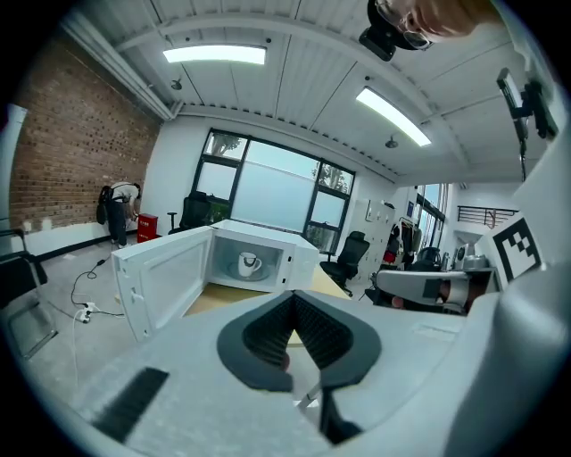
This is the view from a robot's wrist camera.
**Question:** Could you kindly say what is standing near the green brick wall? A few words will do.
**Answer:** A person; the brick wall is reddish-brown.

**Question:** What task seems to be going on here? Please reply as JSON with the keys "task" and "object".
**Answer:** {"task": "putting a cup into or taking it out of an open microwave-like box", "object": "white cup"}

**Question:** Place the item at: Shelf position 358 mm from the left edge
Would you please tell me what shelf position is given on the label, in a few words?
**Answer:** 358 mm from the left edge

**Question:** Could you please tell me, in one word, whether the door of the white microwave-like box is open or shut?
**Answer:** Open

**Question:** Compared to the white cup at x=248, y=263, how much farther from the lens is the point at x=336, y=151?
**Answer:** 207 centimeters

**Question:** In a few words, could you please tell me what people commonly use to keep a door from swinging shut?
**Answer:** A doorstop

